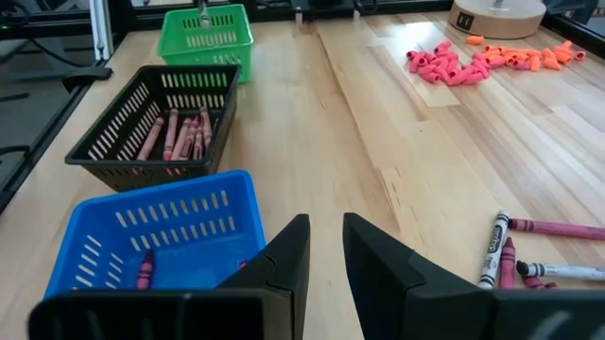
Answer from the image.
the blue basket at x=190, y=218 left/right from fingers: 9.0 centimetres to the left
the pink crayon at x=549, y=228 left/right from fingers: 18.1 centimetres to the right
the silver-grey crayon at x=501, y=223 left/right from fingers: 14.4 centimetres to the right
the silver-grey crayon at x=501, y=223 forward distance from tips along the gripper's pointing direction: 11.1 centimetres
